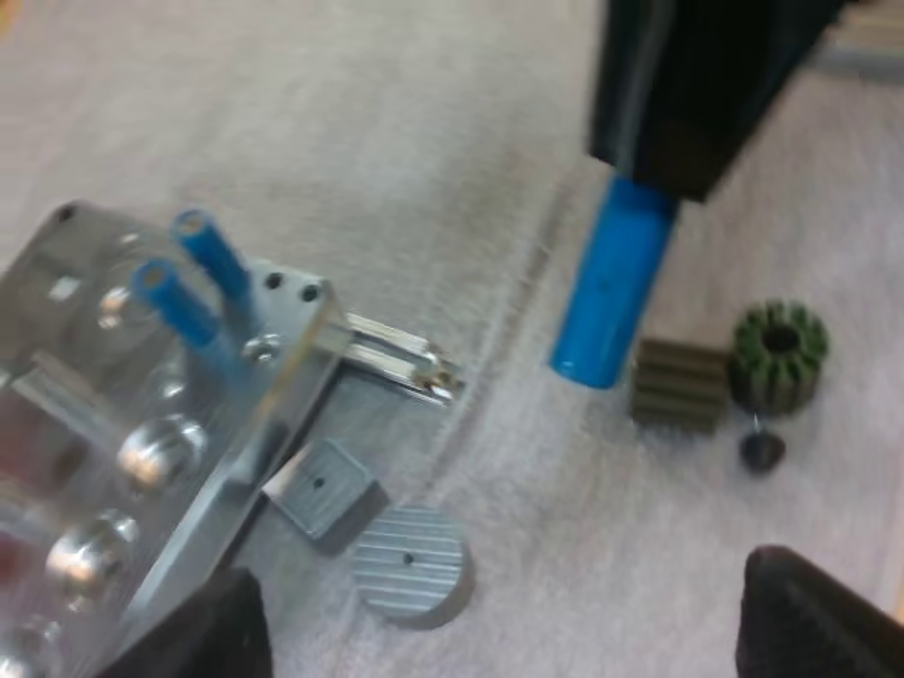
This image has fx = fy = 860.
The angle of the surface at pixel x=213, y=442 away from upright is 88 degrees.
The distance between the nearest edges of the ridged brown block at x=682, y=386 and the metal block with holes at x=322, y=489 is 121 millimeters.
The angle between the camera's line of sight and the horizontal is 58 degrees.
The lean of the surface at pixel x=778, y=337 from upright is 77 degrees.
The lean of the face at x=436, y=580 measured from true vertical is 89 degrees.
